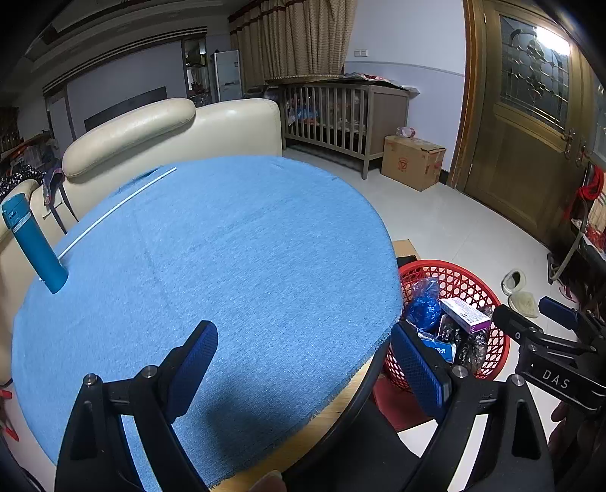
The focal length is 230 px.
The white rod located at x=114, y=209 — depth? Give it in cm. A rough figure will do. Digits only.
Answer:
49
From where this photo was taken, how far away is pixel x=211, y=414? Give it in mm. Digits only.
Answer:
169
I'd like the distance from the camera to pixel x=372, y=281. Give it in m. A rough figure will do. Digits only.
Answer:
0.28
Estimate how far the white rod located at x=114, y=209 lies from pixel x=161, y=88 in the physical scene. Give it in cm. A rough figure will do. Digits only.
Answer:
432
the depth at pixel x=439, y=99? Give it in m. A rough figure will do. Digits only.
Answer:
1.48
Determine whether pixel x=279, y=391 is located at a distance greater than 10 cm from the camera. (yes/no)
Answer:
Yes
